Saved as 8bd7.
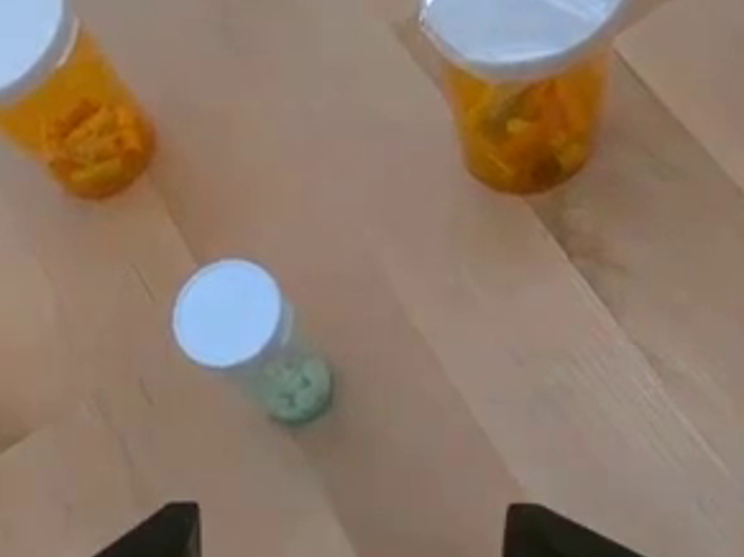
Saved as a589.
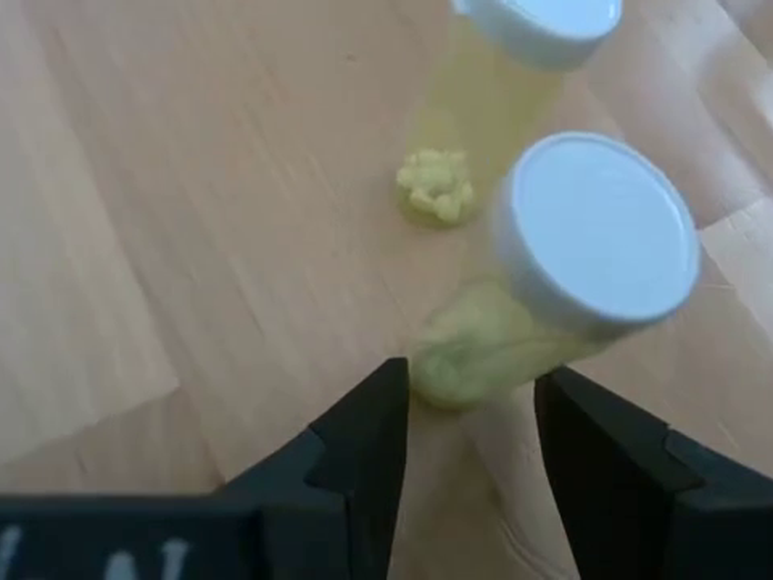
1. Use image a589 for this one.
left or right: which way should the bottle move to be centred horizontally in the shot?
left
